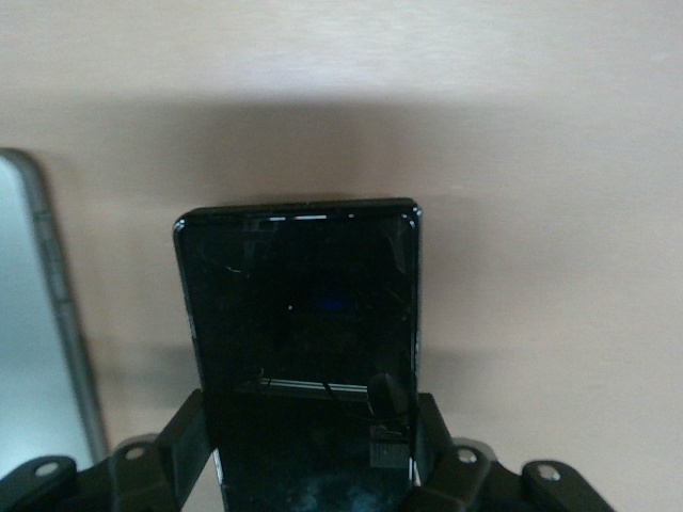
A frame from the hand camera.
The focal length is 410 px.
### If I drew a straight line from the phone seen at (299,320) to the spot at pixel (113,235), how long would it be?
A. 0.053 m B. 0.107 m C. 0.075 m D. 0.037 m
C.

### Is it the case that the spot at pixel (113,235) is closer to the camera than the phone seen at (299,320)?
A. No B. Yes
A.

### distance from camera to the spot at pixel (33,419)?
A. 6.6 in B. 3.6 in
A.

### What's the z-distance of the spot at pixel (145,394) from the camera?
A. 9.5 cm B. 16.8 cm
B.

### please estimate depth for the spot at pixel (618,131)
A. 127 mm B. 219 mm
A.

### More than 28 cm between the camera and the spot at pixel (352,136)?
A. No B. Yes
A.

